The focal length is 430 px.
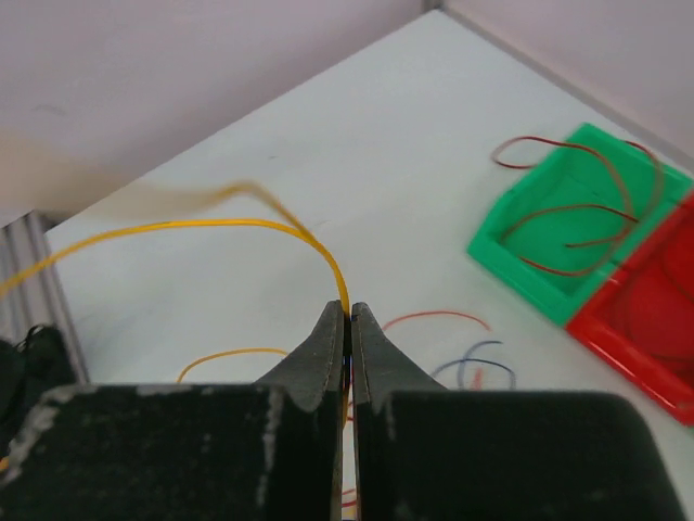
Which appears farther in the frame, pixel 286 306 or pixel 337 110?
pixel 337 110

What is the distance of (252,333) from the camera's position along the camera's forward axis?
47.2cm

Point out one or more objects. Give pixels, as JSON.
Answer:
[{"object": "yellow cable", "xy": [195, 224]}]

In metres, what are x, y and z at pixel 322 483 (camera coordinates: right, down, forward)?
(-0.004, 0.031, 0.059)

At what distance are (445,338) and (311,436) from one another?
40.7 centimetres

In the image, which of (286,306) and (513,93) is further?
(513,93)

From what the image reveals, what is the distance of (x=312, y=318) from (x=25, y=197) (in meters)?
0.472

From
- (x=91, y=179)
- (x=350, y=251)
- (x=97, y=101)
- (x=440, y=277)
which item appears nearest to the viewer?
(x=440, y=277)

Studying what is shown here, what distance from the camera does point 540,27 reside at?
0.593m

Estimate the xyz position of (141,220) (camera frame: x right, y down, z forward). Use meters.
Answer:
(-0.289, -0.058, 0.580)

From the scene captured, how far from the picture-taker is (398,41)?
682 mm

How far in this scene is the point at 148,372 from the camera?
1.541 feet

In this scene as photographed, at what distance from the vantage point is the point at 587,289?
0.375 meters

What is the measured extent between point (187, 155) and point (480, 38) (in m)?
0.486

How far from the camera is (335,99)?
637 millimetres

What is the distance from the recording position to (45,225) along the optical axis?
616 millimetres

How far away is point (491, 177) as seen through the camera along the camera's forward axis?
52.4 centimetres

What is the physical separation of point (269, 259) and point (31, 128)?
36.0 centimetres
